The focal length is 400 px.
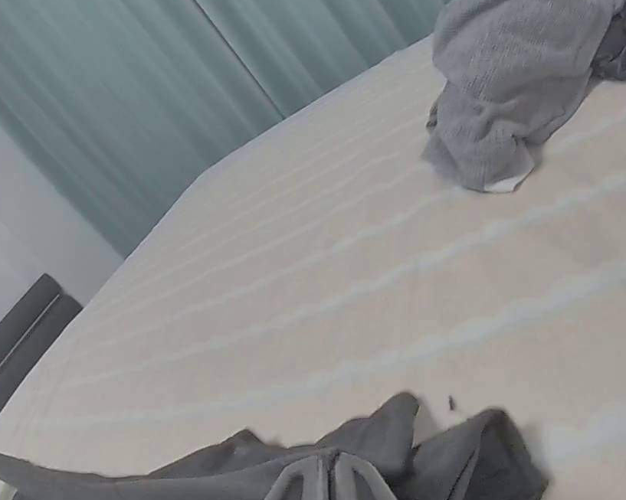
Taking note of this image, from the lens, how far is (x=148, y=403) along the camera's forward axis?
0.373 metres

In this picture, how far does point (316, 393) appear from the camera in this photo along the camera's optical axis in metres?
0.248

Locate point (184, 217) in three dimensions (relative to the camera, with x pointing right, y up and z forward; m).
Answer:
(-0.346, 0.087, 1.040)

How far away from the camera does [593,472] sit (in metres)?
0.119

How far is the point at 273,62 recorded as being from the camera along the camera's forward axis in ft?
5.054

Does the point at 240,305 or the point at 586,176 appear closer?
the point at 586,176

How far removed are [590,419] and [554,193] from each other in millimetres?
168

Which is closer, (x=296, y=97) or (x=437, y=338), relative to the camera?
(x=437, y=338)

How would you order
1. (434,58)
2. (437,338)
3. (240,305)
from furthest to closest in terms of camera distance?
(240,305) → (434,58) → (437,338)

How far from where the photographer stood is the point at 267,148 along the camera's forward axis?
3.563 feet

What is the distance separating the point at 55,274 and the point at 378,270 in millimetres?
2486

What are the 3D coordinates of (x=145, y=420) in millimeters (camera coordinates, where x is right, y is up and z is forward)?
(-164, -166, 352)

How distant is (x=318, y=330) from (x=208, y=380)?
11.9 centimetres

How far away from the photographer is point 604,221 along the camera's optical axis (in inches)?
7.98

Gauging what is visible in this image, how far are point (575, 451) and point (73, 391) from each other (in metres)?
0.653

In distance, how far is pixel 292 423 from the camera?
0.240 meters

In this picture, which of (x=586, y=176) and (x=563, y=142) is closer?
(x=586, y=176)

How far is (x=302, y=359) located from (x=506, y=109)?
0.246m

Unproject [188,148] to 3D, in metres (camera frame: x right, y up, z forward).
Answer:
(-0.634, 0.513, 1.938)

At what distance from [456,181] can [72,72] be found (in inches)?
85.49

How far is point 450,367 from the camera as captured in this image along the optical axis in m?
0.201

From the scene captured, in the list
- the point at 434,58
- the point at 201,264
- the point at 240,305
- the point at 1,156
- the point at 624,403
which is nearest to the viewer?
the point at 624,403

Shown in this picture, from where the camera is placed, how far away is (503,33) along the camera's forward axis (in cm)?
30.0
